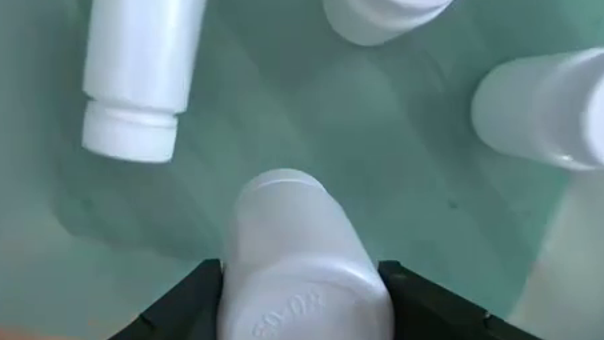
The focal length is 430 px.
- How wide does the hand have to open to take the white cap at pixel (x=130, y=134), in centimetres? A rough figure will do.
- approximately 2 centimetres
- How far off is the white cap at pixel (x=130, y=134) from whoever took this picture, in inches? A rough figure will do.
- approximately 6 inches
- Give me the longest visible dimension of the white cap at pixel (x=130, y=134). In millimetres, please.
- approximately 32 millimetres
